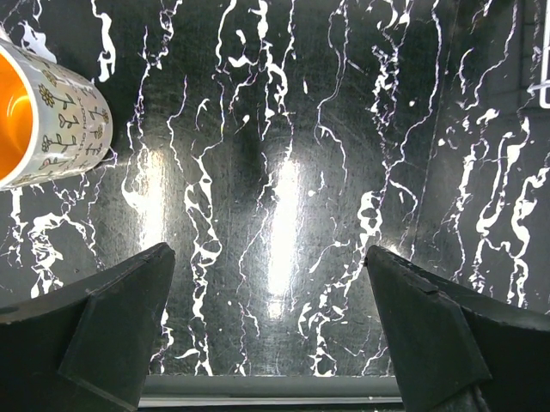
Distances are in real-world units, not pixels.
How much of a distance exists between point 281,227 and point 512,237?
9.80 inches

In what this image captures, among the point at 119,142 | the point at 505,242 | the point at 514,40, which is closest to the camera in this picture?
the point at 119,142

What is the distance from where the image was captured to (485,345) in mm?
69

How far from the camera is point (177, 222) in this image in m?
0.306

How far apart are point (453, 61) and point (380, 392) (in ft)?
1.165

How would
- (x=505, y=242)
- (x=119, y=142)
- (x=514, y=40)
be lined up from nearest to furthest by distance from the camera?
1. (x=119, y=142)
2. (x=514, y=40)
3. (x=505, y=242)

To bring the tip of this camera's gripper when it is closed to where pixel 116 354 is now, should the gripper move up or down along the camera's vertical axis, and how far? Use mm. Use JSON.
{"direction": "down", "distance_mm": 22}

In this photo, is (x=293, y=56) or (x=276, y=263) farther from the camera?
(x=276, y=263)

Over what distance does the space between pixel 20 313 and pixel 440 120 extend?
34.3 centimetres

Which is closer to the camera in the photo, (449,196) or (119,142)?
(119,142)

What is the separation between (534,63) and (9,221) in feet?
1.655

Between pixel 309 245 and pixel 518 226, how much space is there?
0.226 m

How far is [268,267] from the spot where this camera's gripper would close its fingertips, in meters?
0.180

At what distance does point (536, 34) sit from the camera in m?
0.313

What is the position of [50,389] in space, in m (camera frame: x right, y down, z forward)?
(-0.047, 0.037, 0.068)

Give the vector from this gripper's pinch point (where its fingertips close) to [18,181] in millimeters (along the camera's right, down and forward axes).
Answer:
(-139, -34, 31)

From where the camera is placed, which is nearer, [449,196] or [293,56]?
[293,56]

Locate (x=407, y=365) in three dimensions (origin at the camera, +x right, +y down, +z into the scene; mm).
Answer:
(43, 51, 107)

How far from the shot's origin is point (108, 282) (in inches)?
3.76

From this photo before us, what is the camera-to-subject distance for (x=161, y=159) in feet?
0.963

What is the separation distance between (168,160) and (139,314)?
20.5cm

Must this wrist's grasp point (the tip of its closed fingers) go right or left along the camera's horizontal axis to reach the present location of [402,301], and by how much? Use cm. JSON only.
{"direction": "right", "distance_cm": 4.4}

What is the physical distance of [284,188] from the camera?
0.312 meters

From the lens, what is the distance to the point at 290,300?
13.19 inches

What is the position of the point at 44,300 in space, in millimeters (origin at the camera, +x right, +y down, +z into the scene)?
(-57, 23, 82)

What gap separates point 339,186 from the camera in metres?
0.318

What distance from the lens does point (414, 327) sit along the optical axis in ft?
0.339
